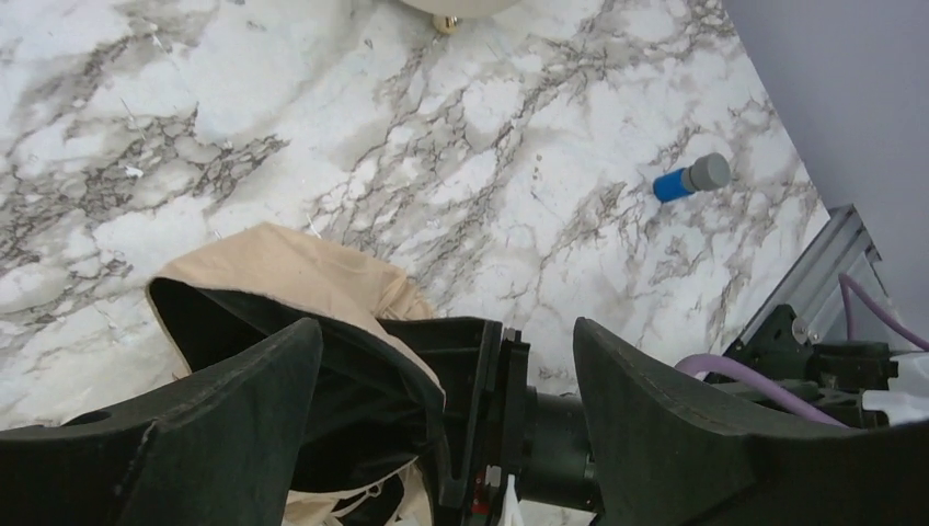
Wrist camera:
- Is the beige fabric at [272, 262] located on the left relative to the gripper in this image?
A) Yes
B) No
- A
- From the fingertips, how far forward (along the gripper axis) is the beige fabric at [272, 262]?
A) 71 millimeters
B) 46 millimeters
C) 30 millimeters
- B
